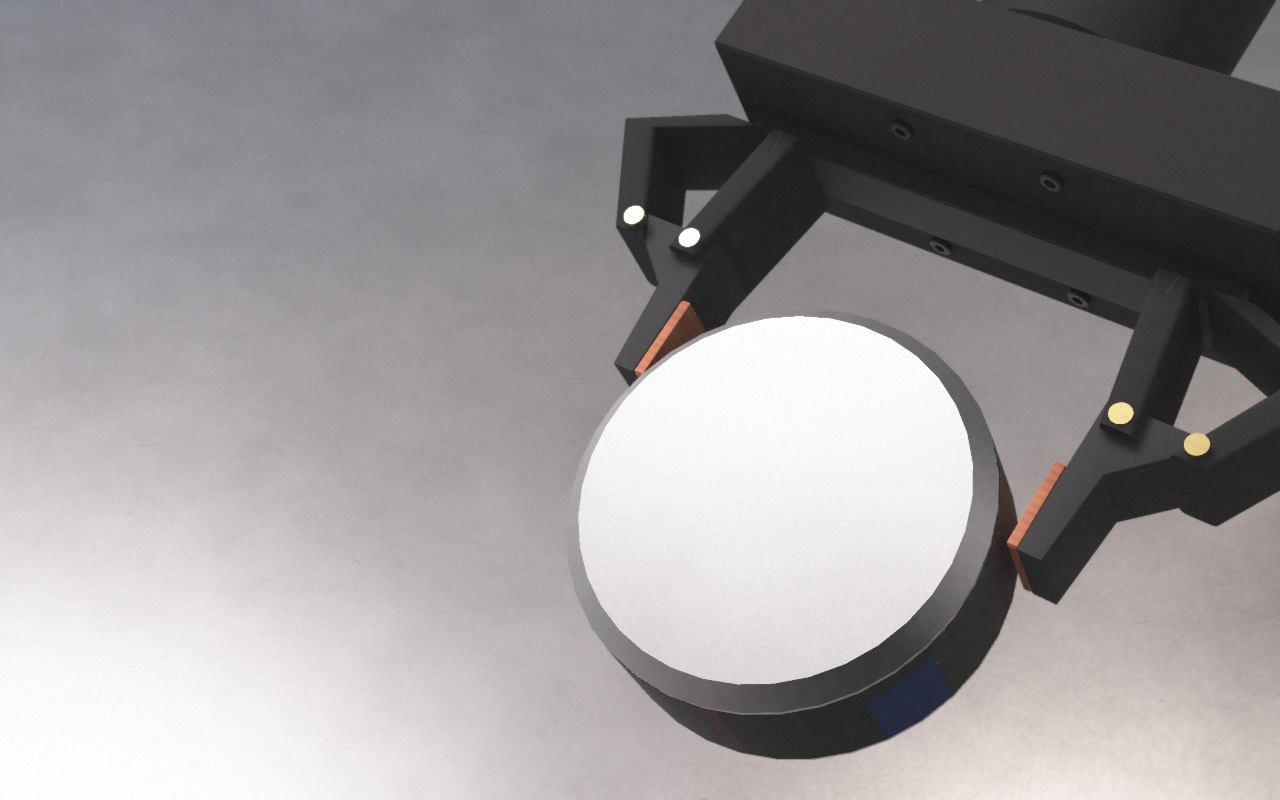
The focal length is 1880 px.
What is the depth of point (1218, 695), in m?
0.73
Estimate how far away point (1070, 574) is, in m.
0.35
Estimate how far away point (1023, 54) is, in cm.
37.2
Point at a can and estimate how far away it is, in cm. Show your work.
Location: (795, 534)
Edge pixels: (711, 330), (873, 744)
Size in pixels = sqrt((873 - 711)^2 + (744 - 330)^2) = 445 px
Physical size ≈ 8.7 cm
Depth = focal length * physical size / size in pixels = 1880 * 8.7 / 445 = 36.8 cm
